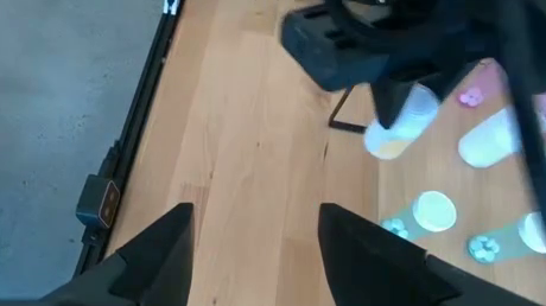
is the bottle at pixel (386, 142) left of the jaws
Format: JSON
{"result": false}
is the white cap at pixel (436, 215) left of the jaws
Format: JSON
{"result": false}
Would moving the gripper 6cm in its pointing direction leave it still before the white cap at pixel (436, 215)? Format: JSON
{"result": true}
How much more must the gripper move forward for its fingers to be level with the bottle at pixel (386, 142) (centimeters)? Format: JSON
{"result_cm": 18.3}
